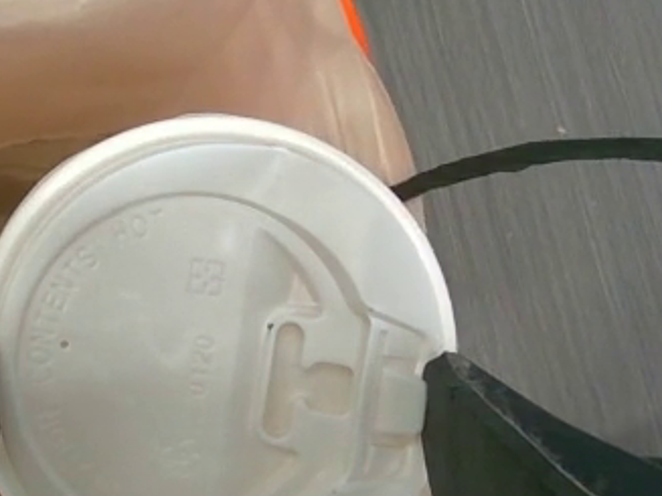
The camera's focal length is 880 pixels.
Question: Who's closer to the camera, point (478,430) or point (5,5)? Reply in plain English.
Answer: Closer: point (478,430)

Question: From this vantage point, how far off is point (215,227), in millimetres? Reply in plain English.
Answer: Somewhere near 147 millimeters.

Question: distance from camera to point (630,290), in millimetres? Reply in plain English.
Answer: That's 559 millimeters.

